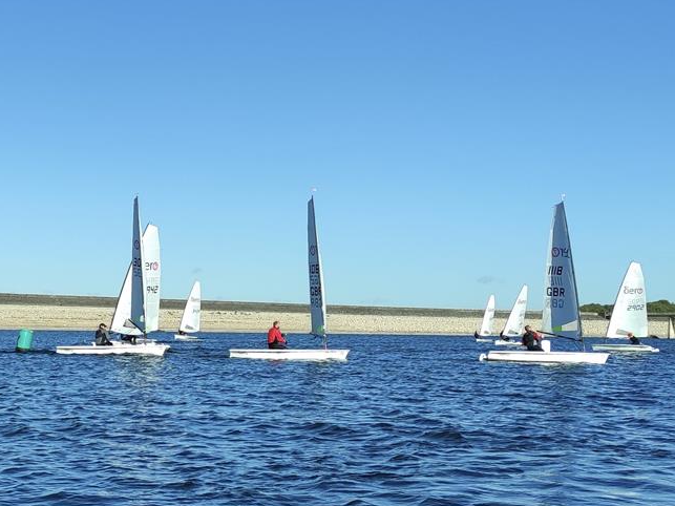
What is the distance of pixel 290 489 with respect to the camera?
16.1 m

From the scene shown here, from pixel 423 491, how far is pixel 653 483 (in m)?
4.47

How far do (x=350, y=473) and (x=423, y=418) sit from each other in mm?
9166

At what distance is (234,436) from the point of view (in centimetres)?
2255

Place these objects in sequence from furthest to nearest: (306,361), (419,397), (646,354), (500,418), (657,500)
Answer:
(646,354) → (306,361) → (419,397) → (500,418) → (657,500)

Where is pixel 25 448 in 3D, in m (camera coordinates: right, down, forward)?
(-6.90, 4.34, 20.24)

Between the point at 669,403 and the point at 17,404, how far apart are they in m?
22.2

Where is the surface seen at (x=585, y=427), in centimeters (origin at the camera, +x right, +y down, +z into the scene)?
(683, 482, 2473)

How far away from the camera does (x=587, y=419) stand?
87.5 feet

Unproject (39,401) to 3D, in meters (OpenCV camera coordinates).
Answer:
(-9.70, 4.84, 29.74)

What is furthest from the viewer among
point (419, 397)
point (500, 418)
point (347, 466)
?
point (419, 397)

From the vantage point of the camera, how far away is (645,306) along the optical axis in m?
74.2

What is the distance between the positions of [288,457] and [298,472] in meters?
1.87

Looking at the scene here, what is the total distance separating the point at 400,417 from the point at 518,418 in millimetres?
3482

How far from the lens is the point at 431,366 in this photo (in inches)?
2076

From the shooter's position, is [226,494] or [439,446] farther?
[439,446]

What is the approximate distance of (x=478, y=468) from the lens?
716 inches

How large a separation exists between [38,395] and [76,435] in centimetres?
1031

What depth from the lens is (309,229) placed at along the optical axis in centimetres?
5044

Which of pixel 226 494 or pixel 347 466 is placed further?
pixel 347 466

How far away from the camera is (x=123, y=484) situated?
1646 centimetres

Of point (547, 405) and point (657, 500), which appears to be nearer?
point (657, 500)

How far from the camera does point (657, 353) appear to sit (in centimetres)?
7713
